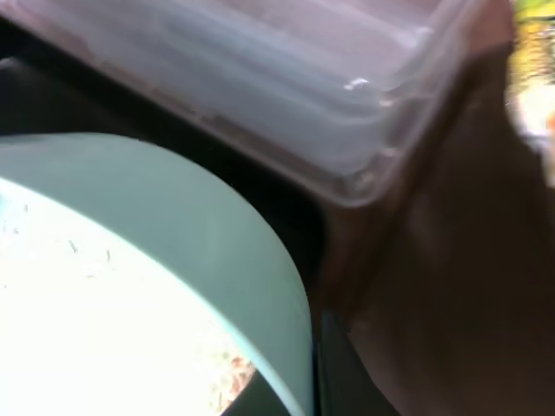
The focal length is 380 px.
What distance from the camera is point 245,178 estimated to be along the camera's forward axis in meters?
0.210

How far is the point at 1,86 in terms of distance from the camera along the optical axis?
25.0 cm

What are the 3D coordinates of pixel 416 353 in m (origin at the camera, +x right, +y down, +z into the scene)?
(0.066, 0.069, 0.173)

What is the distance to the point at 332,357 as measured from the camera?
68 millimetres

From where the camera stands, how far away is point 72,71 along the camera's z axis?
24.1 centimetres

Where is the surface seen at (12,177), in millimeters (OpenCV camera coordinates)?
(-40, -5, 58)

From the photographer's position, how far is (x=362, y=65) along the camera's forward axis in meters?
0.229

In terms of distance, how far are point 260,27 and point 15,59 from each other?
16.1 cm

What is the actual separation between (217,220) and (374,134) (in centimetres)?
16.0

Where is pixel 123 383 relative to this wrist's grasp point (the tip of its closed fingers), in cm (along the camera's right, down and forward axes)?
(-5.4, 2.0, 2.4)

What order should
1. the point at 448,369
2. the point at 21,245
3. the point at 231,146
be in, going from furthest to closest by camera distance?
the point at 231,146, the point at 448,369, the point at 21,245

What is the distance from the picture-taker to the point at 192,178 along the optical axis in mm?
88

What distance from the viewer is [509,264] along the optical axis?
183mm

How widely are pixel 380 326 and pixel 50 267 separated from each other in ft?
0.460

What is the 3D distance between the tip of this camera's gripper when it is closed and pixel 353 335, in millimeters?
94

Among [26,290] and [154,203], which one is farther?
[26,290]

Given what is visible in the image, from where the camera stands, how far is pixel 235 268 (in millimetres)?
71

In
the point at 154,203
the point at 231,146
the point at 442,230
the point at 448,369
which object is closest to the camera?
the point at 154,203

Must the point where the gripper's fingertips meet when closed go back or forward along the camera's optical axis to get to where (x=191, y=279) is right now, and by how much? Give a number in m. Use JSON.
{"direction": "back", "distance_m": 0.036}

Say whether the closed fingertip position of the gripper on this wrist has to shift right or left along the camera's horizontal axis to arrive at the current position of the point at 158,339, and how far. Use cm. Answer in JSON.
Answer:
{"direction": "left", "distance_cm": 4.1}

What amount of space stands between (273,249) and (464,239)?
140mm

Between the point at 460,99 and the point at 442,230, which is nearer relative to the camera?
the point at 442,230

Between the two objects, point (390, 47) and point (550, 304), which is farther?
point (390, 47)

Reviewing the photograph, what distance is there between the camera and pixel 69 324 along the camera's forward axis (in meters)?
0.113

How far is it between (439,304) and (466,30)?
0.178 meters

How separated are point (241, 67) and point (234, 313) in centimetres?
20.8

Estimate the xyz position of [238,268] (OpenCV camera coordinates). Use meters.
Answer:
(-0.007, 0.012, 0.072)
